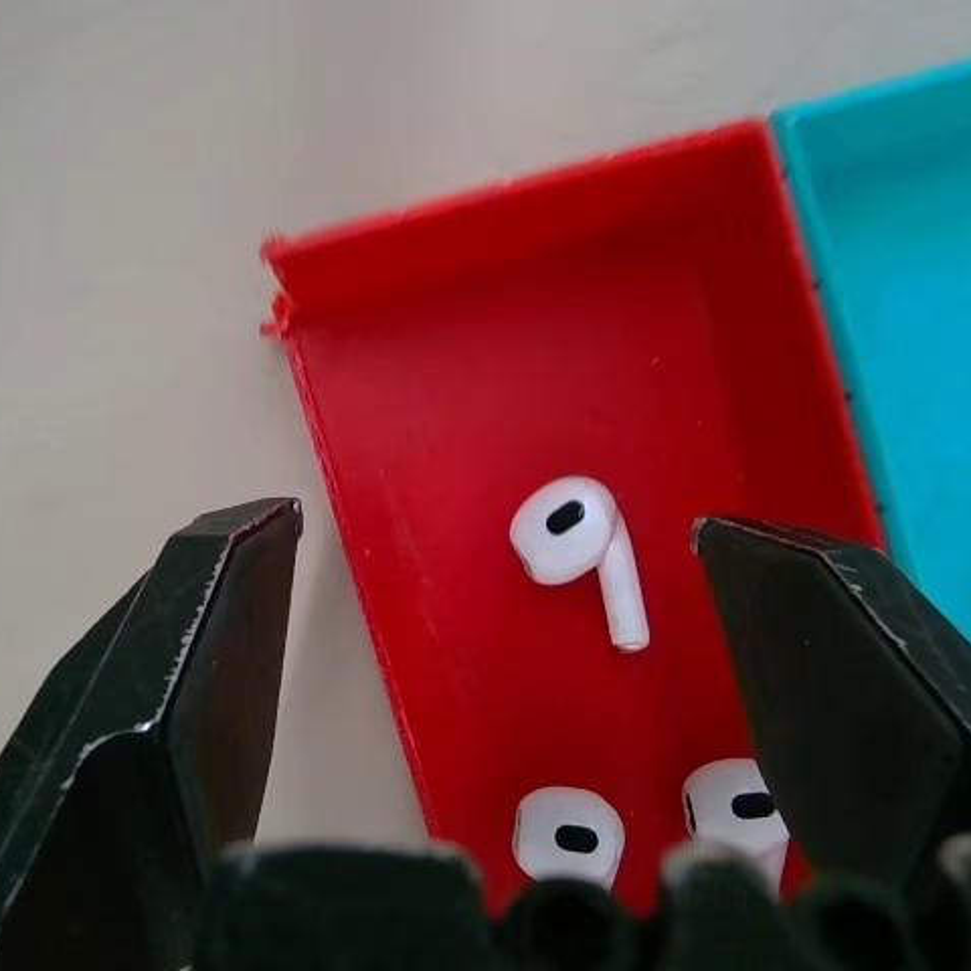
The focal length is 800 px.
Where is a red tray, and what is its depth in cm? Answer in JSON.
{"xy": [605, 318], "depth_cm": 13.2}
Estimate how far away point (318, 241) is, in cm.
10.7
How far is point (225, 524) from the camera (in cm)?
8.6
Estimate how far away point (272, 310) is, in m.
0.13
